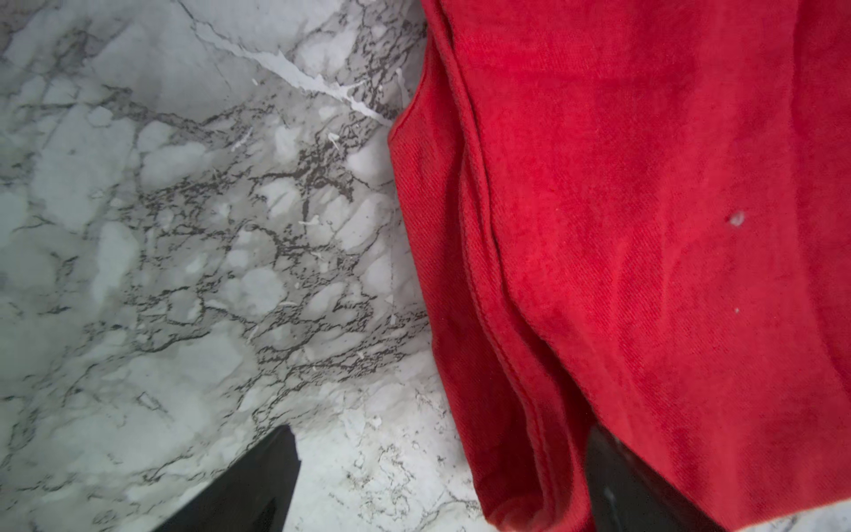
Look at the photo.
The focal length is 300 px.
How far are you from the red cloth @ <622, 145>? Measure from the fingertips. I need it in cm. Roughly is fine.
13 centimetres.

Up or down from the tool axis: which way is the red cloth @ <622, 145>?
Up.

